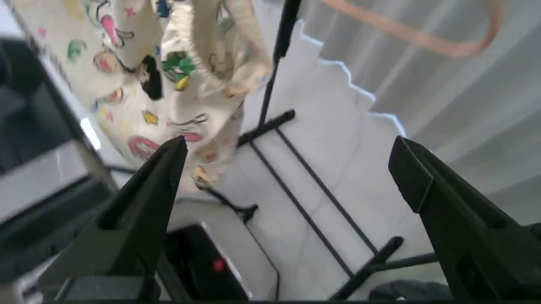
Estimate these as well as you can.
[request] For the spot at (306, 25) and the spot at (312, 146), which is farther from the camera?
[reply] spot at (306, 25)
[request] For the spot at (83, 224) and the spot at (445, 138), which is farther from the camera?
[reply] spot at (445, 138)
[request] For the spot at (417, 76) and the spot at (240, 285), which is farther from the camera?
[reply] spot at (417, 76)
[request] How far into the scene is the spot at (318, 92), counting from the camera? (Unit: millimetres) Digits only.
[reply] 1400
